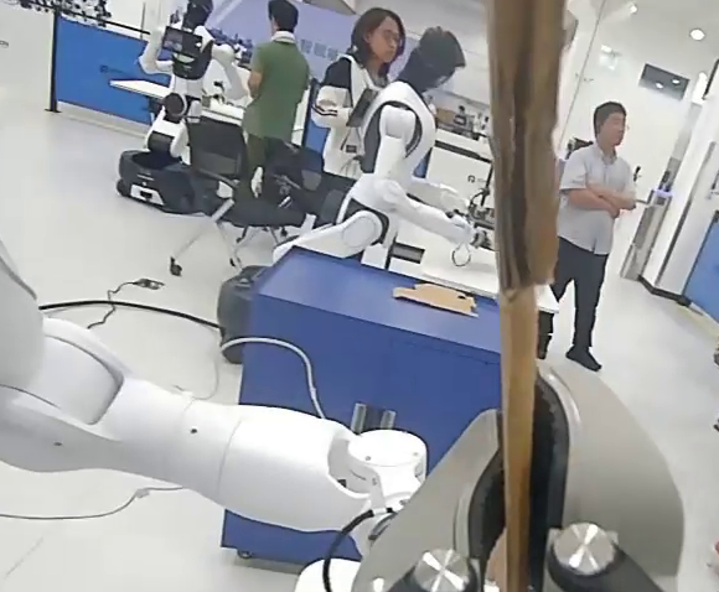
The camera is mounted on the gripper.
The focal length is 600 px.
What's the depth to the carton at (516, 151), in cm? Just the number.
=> 8.5
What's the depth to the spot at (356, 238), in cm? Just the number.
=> 203.6
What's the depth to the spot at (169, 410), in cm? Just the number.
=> 56.5
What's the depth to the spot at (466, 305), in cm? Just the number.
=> 175.0
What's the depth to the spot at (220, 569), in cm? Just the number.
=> 169.2
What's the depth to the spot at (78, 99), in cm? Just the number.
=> 632.9
